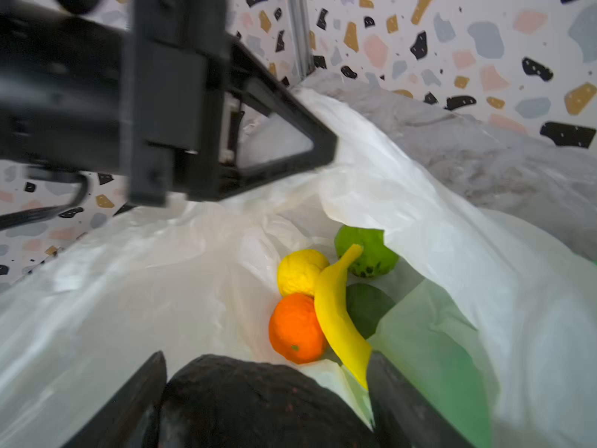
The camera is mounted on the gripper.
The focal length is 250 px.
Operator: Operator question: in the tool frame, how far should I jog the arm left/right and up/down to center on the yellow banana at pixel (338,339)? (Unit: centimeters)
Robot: It's 7 centimeters right and 11 centimeters down.
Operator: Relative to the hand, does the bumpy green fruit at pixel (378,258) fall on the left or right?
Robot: That's right.
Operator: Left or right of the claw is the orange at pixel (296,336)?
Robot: It's right for the orange at pixel (296,336).
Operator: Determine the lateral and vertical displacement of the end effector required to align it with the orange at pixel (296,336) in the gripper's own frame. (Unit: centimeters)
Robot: The gripper should go 3 centimeters right and 14 centimeters down.
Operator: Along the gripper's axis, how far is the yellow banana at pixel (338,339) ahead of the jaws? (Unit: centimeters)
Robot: About 10 centimeters, forward only.
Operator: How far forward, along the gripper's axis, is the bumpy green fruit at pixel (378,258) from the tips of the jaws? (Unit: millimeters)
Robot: Still 182 millimeters.
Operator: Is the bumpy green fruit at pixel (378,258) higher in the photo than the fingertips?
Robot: Yes.
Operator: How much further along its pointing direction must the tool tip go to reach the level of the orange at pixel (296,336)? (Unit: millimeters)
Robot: I'd say 133 millimeters.
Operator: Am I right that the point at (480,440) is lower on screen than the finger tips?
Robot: Yes.
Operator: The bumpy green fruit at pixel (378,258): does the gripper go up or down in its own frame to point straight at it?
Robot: It's down in the gripper's frame.
